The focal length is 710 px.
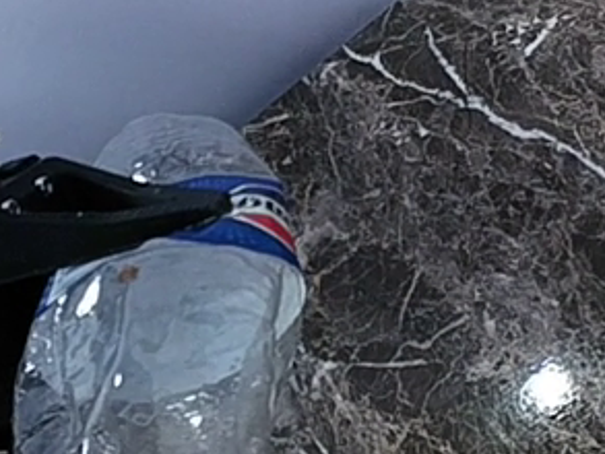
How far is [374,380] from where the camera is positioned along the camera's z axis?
390mm

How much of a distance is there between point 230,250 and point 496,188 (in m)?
0.297

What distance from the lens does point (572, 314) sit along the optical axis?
1.155 ft

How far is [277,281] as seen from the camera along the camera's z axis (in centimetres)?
14.8

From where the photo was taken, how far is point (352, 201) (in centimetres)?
46.5

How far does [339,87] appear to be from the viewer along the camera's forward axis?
0.528 meters

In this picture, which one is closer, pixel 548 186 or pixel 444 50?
pixel 548 186

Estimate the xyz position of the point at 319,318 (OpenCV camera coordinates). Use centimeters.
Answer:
(1.0, 5.6, 43.0)

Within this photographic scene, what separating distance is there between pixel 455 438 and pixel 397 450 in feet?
0.105

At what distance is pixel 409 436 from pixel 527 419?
2.51 inches

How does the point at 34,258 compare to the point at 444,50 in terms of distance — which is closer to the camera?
the point at 34,258

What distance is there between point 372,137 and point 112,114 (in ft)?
0.700

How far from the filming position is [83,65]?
0.517 meters

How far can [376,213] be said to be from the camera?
45.0 cm

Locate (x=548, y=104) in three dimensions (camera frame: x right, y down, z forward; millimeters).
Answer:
(156, -77, 426)

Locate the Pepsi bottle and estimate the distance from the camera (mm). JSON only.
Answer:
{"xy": [162, 339], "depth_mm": 126}

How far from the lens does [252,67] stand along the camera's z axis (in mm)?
583

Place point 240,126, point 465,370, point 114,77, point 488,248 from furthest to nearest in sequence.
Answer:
point 240,126, point 114,77, point 488,248, point 465,370
